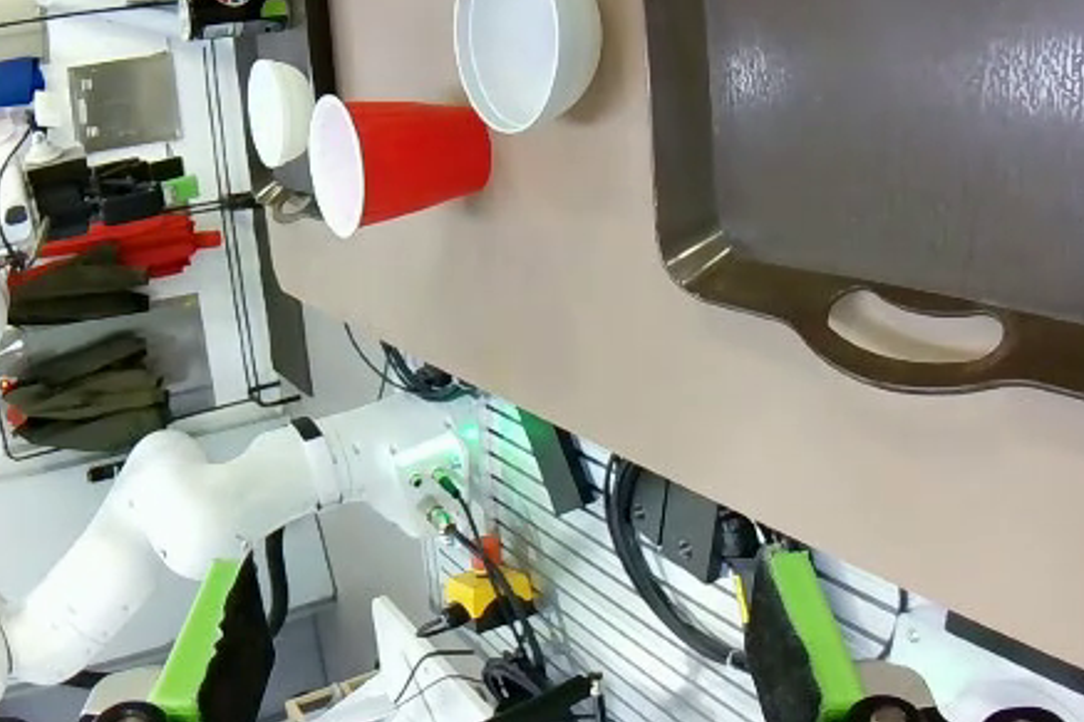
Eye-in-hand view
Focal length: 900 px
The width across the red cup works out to 8 cm.
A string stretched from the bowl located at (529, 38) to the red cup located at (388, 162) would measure 12 cm.
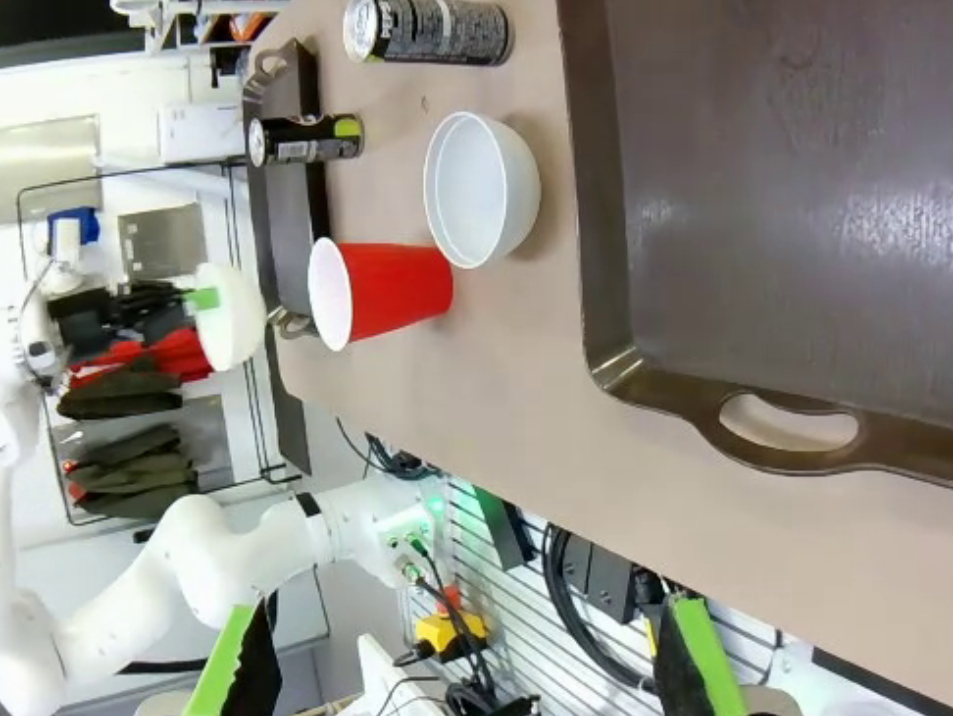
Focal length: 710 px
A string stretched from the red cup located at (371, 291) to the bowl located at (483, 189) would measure 12 cm.
